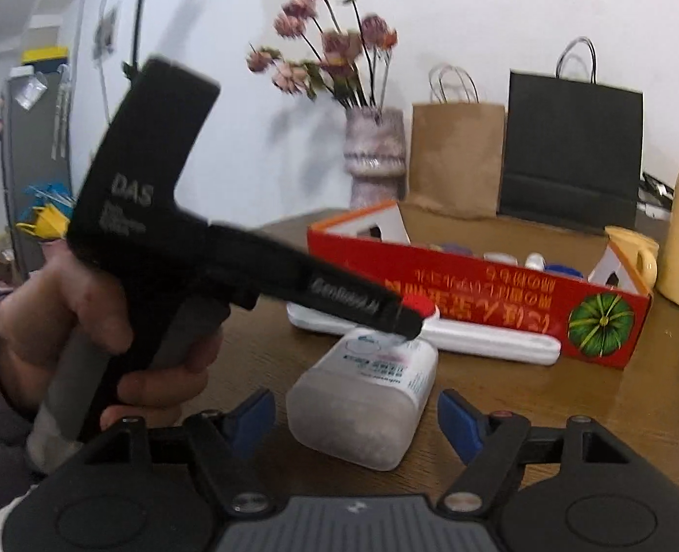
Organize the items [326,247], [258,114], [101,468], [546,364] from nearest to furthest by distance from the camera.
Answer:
1. [101,468]
2. [546,364]
3. [326,247]
4. [258,114]

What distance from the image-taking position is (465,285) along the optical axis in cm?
29.3

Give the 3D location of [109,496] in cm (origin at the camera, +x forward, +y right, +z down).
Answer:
(4.7, -4.3, 3.8)

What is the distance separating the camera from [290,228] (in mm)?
698

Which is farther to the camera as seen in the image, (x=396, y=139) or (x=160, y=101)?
(x=396, y=139)

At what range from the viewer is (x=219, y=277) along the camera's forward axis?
11.9 centimetres

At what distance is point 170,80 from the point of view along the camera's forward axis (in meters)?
0.103

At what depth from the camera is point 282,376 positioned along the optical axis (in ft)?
0.835

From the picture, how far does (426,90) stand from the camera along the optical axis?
711 mm

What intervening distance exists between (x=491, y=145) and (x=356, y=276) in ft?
2.004

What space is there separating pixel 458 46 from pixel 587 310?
65.9cm

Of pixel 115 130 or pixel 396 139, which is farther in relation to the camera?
pixel 396 139

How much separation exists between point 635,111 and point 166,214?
67.1 centimetres

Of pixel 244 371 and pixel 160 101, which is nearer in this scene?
pixel 160 101

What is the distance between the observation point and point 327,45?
58.0 cm

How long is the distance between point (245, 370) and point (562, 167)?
0.579 meters

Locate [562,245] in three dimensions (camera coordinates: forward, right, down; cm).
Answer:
(42.6, 30.1, -4.7)

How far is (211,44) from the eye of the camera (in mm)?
1014

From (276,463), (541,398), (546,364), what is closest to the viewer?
(276,463)

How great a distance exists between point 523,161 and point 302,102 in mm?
607

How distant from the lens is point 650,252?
368 mm

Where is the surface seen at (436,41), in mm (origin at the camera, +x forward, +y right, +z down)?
(658, 202, -522)

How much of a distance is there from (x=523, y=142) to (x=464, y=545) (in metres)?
0.652
